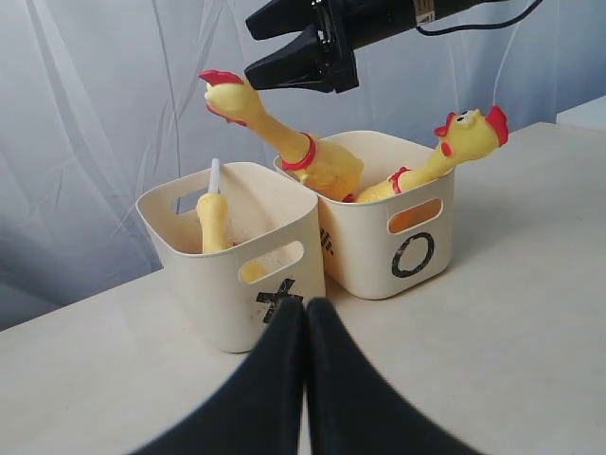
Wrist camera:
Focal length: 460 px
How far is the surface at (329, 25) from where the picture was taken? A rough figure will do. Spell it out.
forty-three centimetres
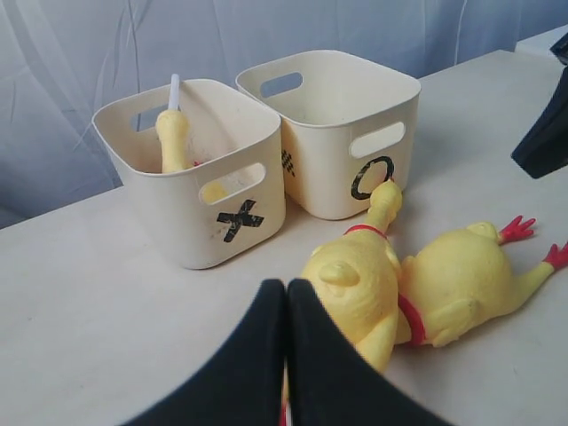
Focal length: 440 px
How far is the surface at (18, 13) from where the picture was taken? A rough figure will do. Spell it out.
sixty-four centimetres
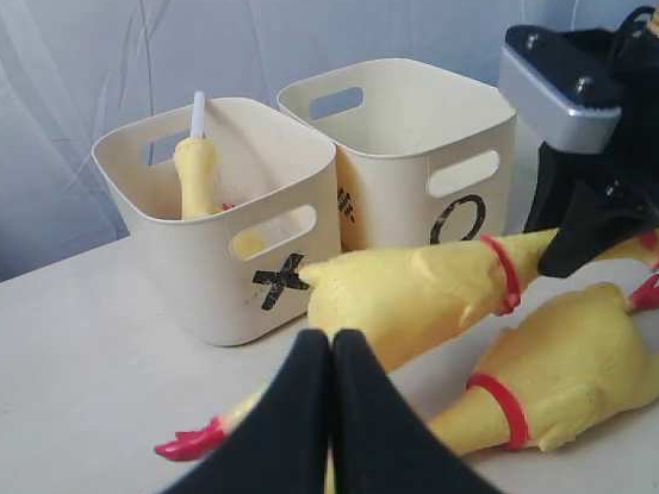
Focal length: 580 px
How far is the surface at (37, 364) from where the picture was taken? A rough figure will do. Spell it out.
fifty-four centimetres
